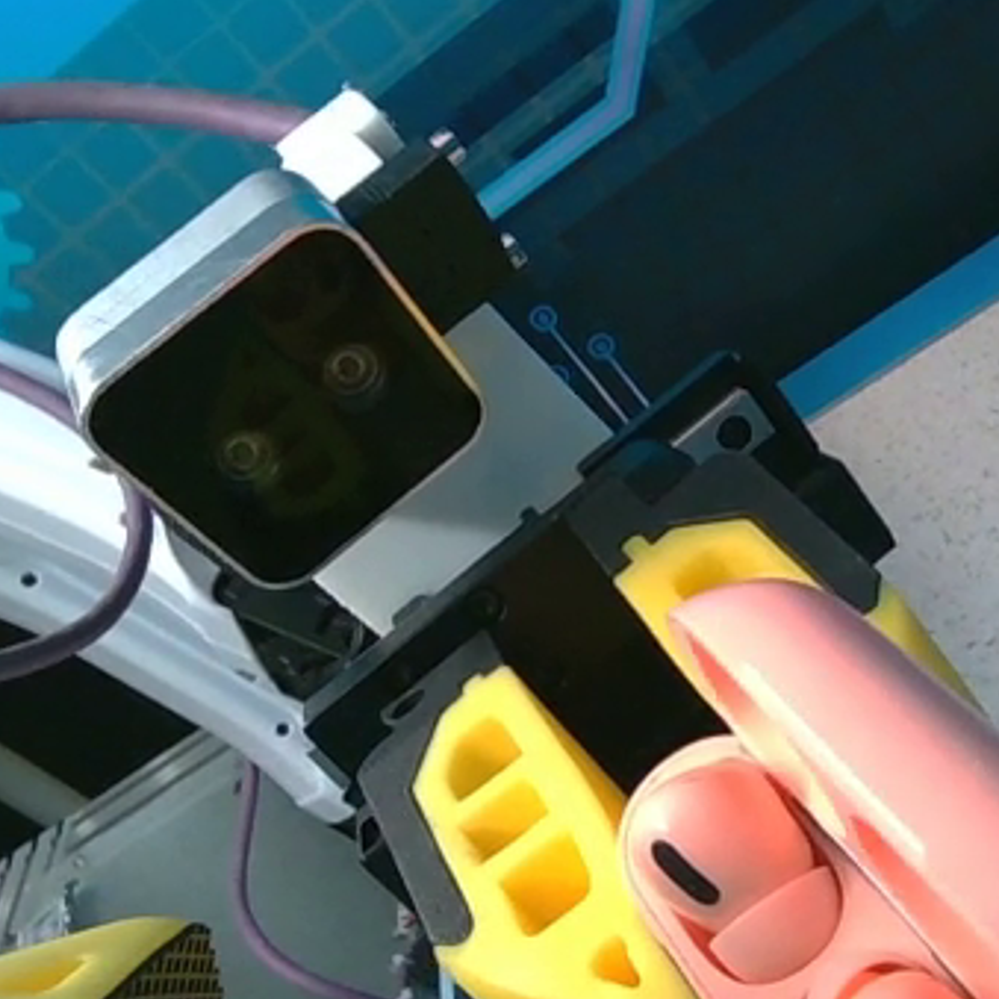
If the camera stays put, does the open lid at x=973, y=773 need to go right or left to end up horizontally centred?

left

To widen the gap from the open lid at x=973, y=773, which vertical direction should the gripper move in the picture?

down

